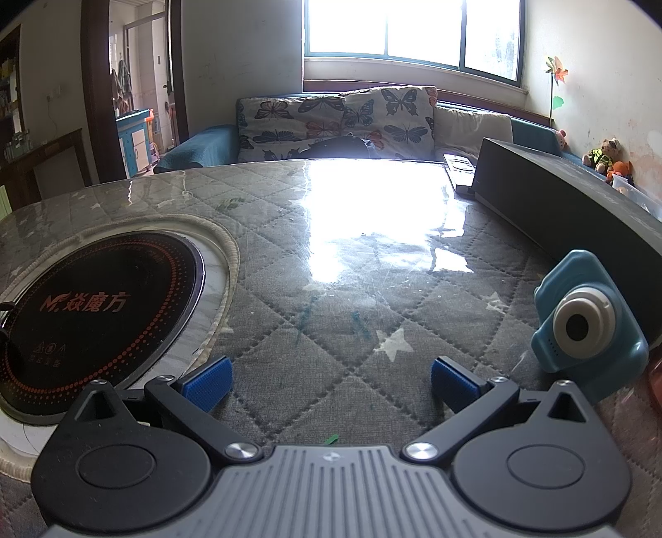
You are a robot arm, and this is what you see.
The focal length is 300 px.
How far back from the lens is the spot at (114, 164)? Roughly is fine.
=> 2.03 metres.
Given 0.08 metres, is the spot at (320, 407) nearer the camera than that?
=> No.
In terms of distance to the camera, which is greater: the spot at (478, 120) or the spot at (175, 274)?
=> The spot at (478, 120).
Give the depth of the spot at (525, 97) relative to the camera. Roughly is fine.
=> 2.26 metres.
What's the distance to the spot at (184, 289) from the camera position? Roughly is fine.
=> 0.23 metres.
